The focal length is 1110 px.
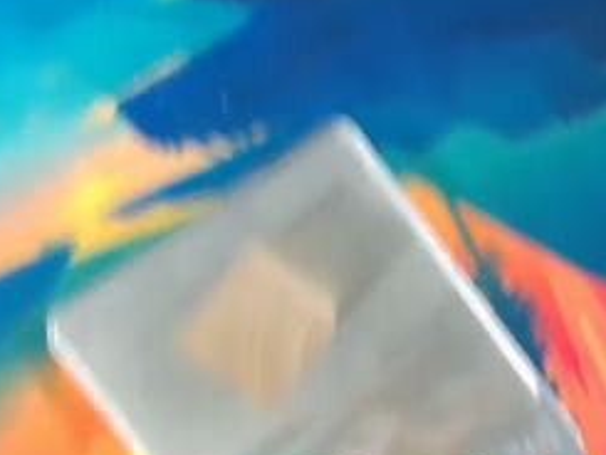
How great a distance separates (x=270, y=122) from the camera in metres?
0.333

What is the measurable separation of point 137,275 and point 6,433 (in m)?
0.062

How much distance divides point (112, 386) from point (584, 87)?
16.4 centimetres

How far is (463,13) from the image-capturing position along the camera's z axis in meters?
0.330

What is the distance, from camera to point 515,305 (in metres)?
0.335

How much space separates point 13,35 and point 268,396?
0.427ft

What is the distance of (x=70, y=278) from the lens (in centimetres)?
33.6

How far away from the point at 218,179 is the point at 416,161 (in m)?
0.059

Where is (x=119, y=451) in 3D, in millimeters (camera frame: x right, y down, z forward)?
(-53, 66, 339)

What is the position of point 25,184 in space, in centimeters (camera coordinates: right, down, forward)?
(-8.0, -1.3, 33.5)

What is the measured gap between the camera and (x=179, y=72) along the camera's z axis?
332 mm

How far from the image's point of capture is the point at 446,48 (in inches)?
13.02

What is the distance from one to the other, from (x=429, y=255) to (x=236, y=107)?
0.236ft

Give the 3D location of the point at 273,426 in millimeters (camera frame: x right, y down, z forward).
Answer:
(-8, 57, 324)

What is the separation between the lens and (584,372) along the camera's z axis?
336 mm

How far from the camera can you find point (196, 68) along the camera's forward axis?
1.089 ft

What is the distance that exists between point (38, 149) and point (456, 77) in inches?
4.88

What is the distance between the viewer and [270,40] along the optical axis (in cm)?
33.1
